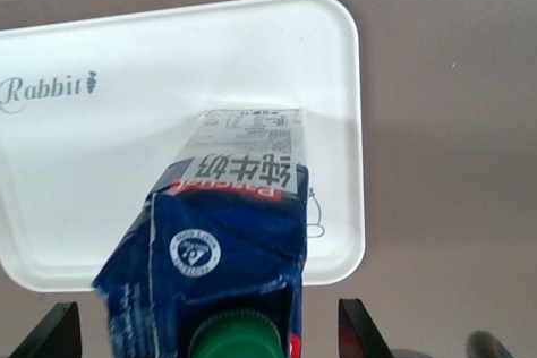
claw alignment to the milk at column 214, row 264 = right: 3 millimetres and up: 23 millimetres
